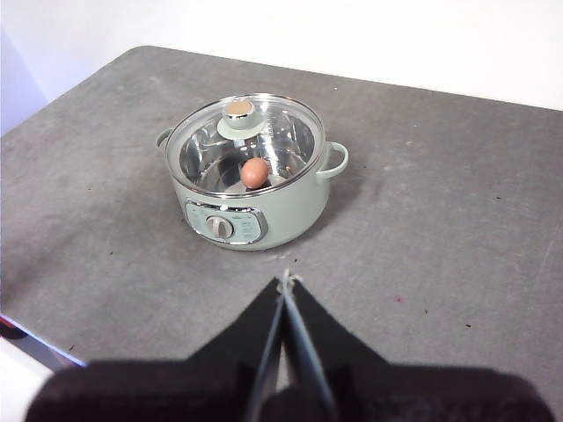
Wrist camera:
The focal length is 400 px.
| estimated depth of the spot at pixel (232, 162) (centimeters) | 68.2 |
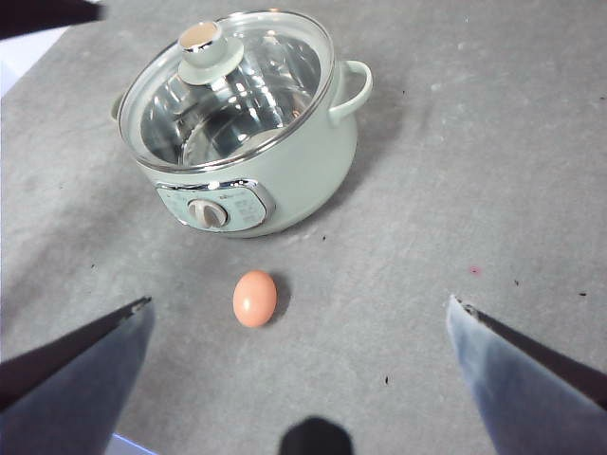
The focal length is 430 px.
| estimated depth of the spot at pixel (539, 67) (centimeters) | 52.1 |
